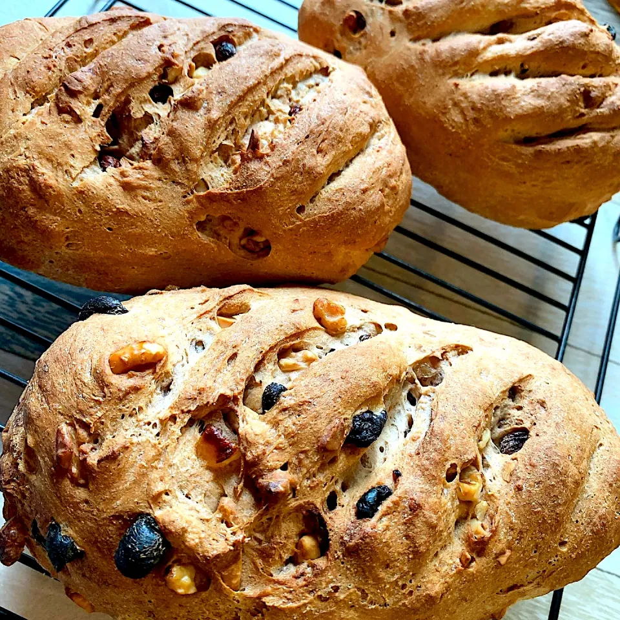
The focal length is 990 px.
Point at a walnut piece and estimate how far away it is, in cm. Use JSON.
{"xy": [136, 357], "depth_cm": 31.3}
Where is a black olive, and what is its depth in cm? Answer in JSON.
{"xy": [140, 548], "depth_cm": 29.3}
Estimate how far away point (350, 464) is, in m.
0.313
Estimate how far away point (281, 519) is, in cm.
30.6
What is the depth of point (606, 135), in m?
0.388
